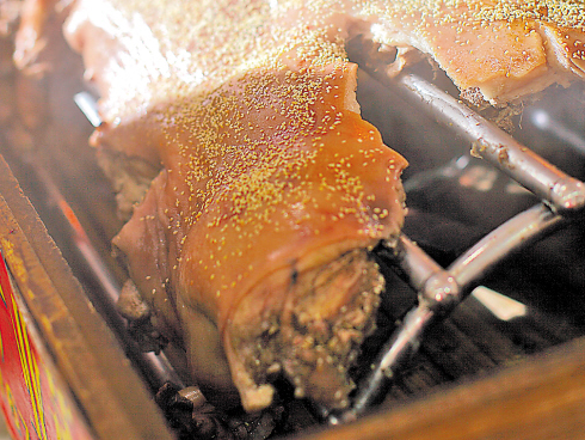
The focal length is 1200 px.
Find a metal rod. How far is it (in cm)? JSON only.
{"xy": [490, 141], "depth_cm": 94.0}
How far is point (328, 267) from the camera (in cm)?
89.1
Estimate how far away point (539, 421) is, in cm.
77.9
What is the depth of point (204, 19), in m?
1.081
